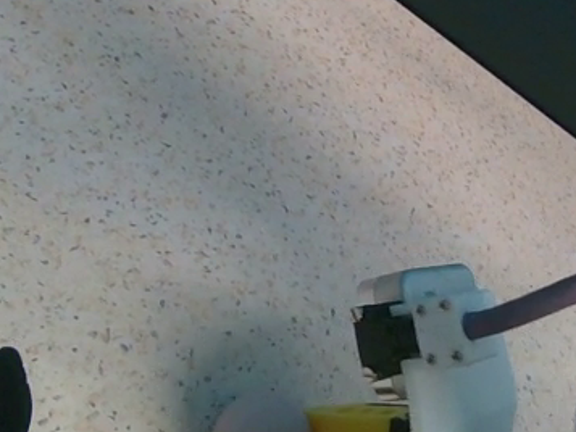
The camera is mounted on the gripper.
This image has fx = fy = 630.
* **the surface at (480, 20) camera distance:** 19.4 inches
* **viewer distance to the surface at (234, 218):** 13.0 inches
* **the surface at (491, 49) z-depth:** 20.3 inches
